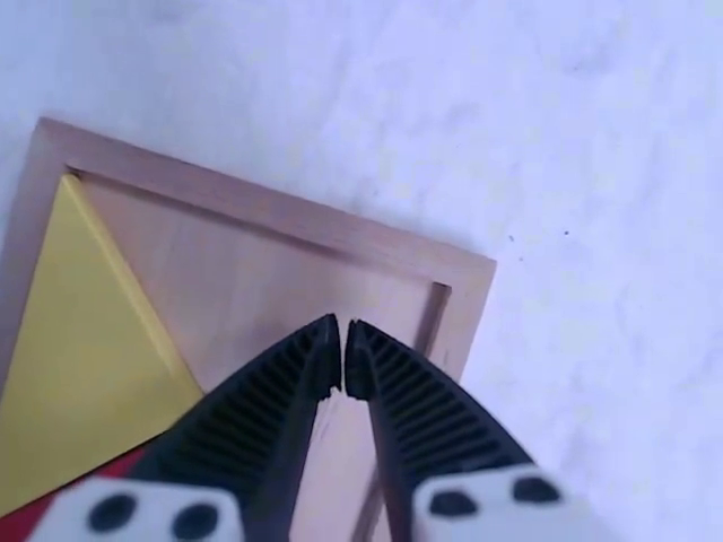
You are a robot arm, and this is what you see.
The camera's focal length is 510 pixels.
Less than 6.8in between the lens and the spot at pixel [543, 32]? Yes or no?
Yes.

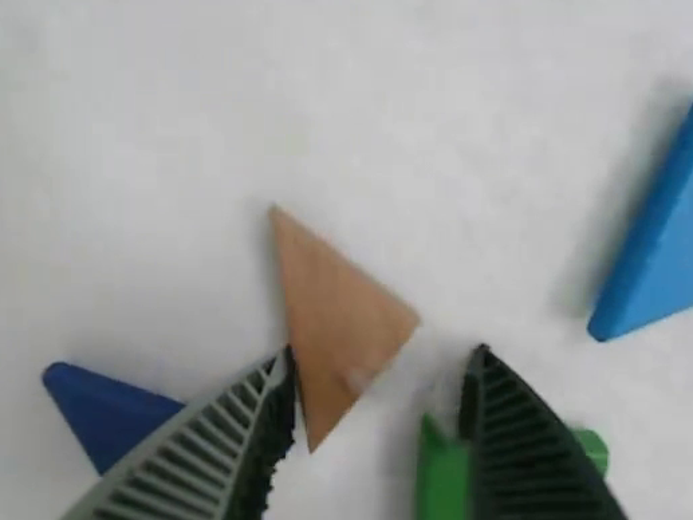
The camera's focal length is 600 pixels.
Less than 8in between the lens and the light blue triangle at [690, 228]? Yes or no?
Yes.

